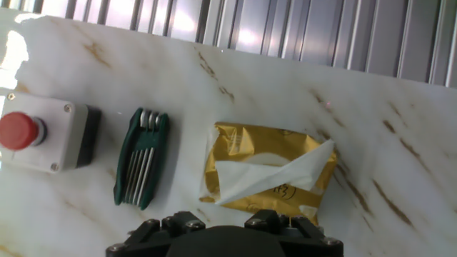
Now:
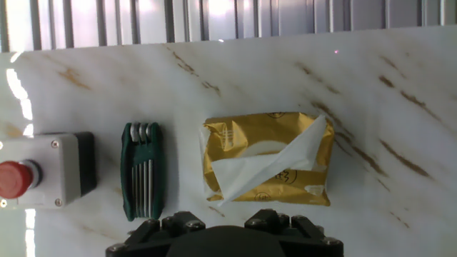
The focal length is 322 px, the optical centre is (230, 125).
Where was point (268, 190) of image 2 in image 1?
[262, 203]
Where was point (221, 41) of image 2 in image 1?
[246, 53]
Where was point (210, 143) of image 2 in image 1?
[217, 144]
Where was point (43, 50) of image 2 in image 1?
[74, 20]
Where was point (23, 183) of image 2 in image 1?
[27, 137]
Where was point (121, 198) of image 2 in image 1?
[113, 179]
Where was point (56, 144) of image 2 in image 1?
[69, 109]
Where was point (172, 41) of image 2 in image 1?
[200, 42]
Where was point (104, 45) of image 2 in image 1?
[135, 30]
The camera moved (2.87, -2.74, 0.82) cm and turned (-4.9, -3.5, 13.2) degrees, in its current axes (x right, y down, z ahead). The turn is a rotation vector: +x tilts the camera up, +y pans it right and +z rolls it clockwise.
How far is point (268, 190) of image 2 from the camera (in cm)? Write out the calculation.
Match in image 1: (262, 203)
Lens distortion: small
With the camera's turn undone = (262, 203) rotated by (4.9, 3.5, -13.2) degrees = (295, 164)
Parallax in x = 295 − 268 = 27 px
Pixels from centre = 295 − 230 = 65 px
Depth = (focal length × move right − pixels from centre × move ahead) ÷ parallax = (322 × 2.87 − 65 × 0.82) ÷ 27 = (924.14 − 53.3) ÷ 27 = 870.84 ÷ 27 = 32.3 cm
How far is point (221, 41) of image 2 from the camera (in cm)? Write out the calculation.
Match in image 1: (246, 53)
Lens distortion: small
With the camera's turn undone = (246, 53) rotated by (4.9, 3.5, -13.2) degrees = (246, 19)
Parallax in x = 246 − 221 = 25 px
Pixels from centre = 246 − 230 = 16 px
Depth = (focal length × move right − pixels from centre × move ahead) ÷ parallax = (322 × 2.87 − 16 × 0.82) ÷ 25 = (924.14 − 13.12) ÷ 25 = 911.02 ÷ 25 = 36.4 cm
